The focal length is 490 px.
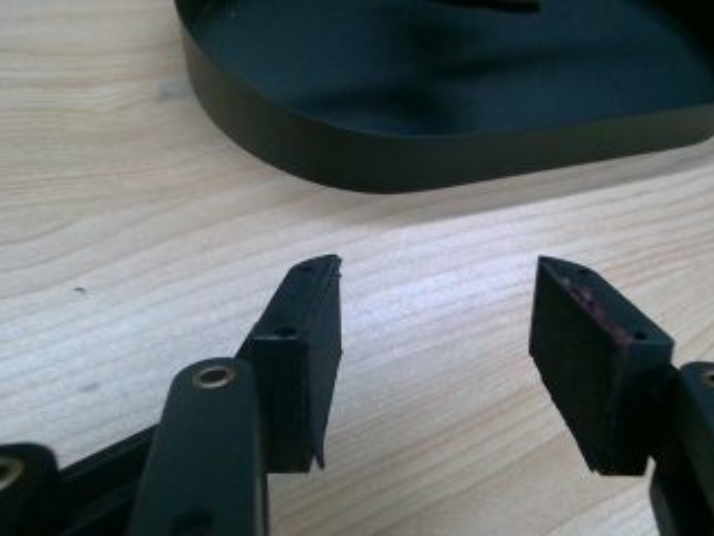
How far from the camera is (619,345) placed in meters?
0.068

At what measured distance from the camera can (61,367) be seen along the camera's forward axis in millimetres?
136

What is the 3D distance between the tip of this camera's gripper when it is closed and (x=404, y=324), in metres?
0.046

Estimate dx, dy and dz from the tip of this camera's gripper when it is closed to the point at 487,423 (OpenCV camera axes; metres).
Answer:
(0.022, 0.039, 0.031)

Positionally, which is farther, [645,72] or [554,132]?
[645,72]

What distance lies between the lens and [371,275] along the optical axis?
0.540 feet

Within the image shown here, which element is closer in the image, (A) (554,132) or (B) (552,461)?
(B) (552,461)

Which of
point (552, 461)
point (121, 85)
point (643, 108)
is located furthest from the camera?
point (643, 108)

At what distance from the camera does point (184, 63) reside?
0.205 meters

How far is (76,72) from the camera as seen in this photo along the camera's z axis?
0.193 m

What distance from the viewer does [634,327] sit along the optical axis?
0.071 metres

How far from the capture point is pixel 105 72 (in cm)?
19.5

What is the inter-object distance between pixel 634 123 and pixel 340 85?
0.411ft

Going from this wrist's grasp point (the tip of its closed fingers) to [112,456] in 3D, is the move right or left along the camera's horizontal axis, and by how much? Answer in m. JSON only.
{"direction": "left", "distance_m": 0.049}

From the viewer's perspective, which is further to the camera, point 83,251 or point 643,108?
point 643,108

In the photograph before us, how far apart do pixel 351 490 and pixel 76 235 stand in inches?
4.47

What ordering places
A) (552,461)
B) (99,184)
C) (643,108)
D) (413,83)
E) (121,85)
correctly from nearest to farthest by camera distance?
1. (552,461)
2. (99,184)
3. (121,85)
4. (413,83)
5. (643,108)

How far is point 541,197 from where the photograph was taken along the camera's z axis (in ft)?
0.642

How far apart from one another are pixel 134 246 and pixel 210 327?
1.47 inches

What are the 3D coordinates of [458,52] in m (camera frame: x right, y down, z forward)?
(0.050, -0.106, 0.235)

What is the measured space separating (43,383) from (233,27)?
16.4cm

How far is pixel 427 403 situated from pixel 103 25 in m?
0.201

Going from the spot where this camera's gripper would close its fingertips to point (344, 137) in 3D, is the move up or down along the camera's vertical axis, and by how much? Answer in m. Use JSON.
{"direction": "up", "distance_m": 0.050}

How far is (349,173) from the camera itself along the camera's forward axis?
0.174 meters

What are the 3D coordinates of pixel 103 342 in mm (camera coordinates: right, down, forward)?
(-71, 21, 141)

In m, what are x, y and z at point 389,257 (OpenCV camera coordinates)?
(0.012, -0.003, 0.170)

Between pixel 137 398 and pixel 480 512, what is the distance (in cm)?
9.8
